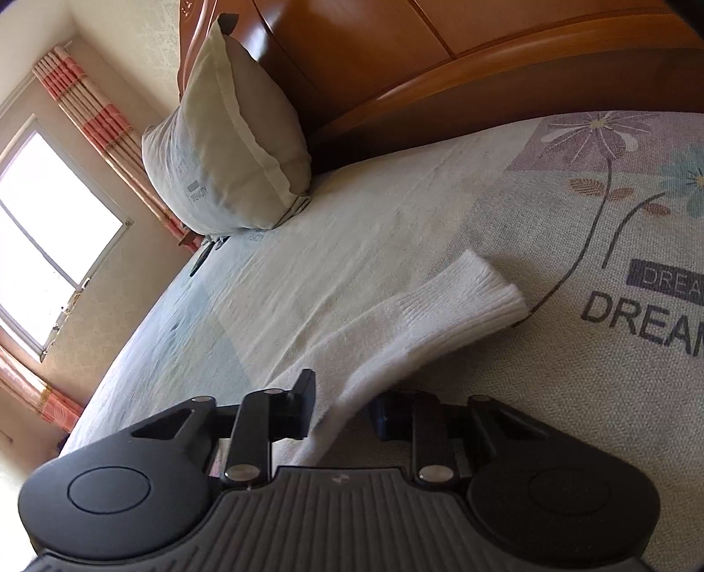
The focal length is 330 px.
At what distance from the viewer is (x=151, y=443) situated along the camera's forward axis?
63 millimetres

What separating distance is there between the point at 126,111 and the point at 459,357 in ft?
8.802

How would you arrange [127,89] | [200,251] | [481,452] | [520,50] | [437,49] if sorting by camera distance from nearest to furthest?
[481,452]
[520,50]
[437,49]
[200,251]
[127,89]

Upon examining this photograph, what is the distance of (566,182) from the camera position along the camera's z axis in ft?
0.466

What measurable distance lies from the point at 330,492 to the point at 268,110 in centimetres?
49.4

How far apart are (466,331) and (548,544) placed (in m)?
0.077

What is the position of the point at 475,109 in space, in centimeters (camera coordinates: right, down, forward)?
(13.0, -18.8, 25.9)

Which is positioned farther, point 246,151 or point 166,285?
point 166,285

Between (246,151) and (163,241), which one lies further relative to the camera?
(163,241)

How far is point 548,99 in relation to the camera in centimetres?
19.1

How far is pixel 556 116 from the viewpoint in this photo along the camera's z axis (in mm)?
190

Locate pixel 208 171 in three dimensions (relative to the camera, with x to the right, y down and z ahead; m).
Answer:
(-0.218, -0.214, 0.477)

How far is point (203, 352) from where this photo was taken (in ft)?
1.211

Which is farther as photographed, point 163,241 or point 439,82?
point 163,241

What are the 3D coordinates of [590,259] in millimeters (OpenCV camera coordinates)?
(104, -18, 107)

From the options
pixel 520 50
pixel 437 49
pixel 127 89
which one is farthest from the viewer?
pixel 127 89

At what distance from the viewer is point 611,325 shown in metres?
0.086

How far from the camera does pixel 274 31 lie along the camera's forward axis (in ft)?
1.190

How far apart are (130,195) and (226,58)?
2141 mm

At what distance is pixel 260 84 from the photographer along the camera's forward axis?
1.307 ft

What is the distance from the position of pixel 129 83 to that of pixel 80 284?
5.179 ft

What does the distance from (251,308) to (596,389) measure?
328 millimetres

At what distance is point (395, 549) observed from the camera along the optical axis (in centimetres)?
4.0
